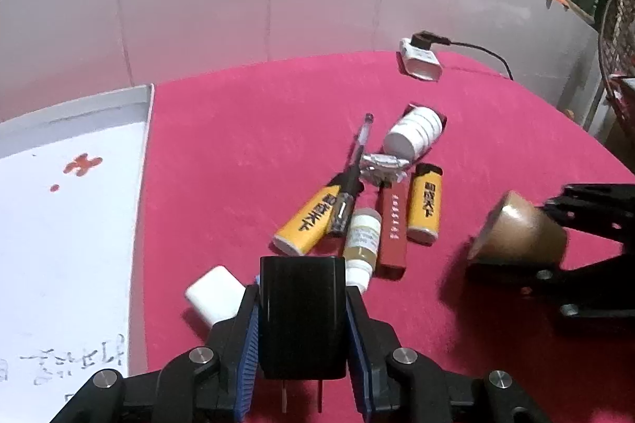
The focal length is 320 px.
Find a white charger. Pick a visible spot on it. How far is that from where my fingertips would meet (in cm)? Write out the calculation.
Where the fingertips would meet: pixel (298, 303), depth ≈ 13.1 cm
White charger: pixel (213, 296), depth ≈ 14.9 cm
Ahead = object depth - fingertip depth = 14.9 - 13.1 = 1.8 cm
Right of the fingertips ≈ -4.1 cm
Down from the fingertips ≈ 0.2 cm
Distance = √(ahead² + right² + down²) = √(1.8² + (-4.1)² + 0.2²) = 4.5 cm
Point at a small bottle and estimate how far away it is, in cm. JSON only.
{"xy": [363, 243], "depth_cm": 18.4}
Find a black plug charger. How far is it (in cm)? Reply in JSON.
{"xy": [303, 322], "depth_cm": 10.2}
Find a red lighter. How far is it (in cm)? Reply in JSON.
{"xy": [392, 227], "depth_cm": 20.1}
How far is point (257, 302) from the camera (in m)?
0.106
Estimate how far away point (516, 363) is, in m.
0.146
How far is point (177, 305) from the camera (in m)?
0.170
